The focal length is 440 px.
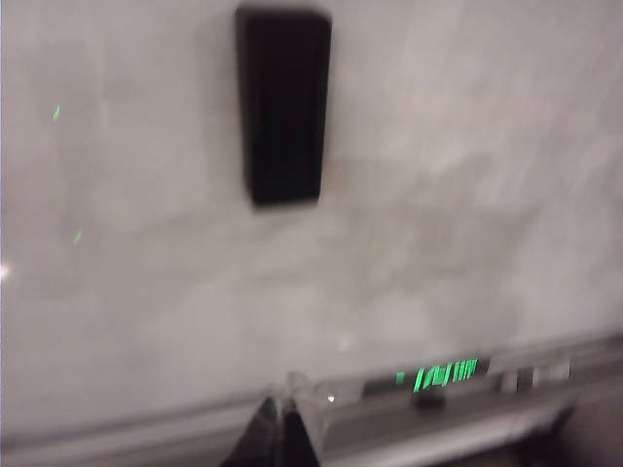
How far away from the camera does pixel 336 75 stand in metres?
0.288

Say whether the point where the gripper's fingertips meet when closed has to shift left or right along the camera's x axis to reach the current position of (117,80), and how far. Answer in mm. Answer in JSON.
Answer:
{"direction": "left", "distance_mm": 104}

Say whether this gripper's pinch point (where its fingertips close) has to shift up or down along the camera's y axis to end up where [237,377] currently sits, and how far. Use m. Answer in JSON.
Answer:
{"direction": "down", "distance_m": 0.106}

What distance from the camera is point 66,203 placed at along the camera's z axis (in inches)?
11.17

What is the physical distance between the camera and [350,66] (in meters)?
0.287

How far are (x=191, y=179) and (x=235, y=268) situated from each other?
0.090 m

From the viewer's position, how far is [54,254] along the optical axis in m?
0.303

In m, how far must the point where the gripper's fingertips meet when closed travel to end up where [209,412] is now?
0.405

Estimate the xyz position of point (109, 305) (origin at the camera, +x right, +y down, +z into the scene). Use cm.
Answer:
(-16.2, 5.4, 34.2)

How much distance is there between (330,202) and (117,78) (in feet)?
0.562

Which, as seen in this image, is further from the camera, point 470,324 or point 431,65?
point 470,324

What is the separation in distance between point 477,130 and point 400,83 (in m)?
0.088

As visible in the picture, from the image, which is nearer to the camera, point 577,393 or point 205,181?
point 205,181

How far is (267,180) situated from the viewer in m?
0.298

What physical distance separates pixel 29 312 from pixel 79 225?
86mm

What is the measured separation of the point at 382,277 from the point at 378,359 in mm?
135

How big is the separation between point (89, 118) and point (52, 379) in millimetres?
236

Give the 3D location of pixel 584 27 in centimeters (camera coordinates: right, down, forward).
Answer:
(19.5, -15.3, 32.5)

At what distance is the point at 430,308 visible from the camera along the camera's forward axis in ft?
1.597

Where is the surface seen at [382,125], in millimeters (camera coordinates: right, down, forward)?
(46, -80, 324)

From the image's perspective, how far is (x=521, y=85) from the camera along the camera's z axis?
341 millimetres

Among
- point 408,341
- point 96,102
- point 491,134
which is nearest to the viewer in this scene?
point 96,102

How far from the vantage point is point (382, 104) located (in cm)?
31.3

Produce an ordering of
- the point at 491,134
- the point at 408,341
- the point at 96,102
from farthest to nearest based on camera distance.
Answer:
1. the point at 408,341
2. the point at 491,134
3. the point at 96,102

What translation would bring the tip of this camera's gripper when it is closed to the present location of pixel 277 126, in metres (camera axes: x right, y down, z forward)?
(-0.017, -0.105, 0.182)

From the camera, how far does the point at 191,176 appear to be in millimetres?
300
